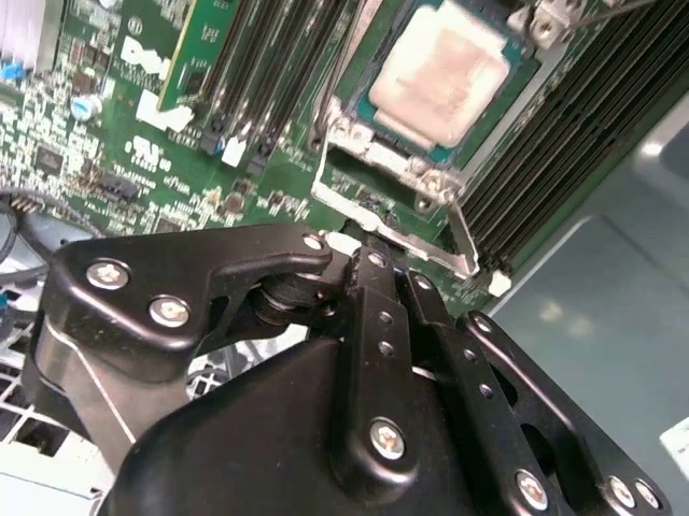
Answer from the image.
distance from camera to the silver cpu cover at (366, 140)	0.178 meters
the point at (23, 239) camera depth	0.207 meters
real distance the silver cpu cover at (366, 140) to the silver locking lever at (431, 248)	0.060 meters
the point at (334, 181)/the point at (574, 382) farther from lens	the point at (334, 181)
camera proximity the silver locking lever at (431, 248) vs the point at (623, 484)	the point at (623, 484)
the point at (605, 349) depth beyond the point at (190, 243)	0.067 meters
